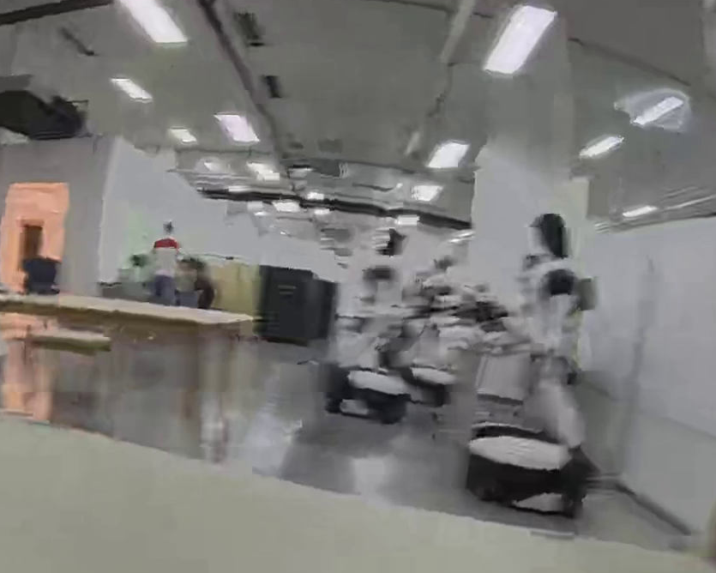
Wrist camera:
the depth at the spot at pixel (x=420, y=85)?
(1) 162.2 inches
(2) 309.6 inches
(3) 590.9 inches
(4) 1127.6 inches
2

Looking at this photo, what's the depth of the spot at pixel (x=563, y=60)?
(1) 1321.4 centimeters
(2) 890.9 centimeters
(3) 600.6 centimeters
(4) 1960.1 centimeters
3

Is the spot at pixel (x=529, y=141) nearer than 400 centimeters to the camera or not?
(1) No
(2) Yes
1

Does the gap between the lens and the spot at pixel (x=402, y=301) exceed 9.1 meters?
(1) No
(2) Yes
1

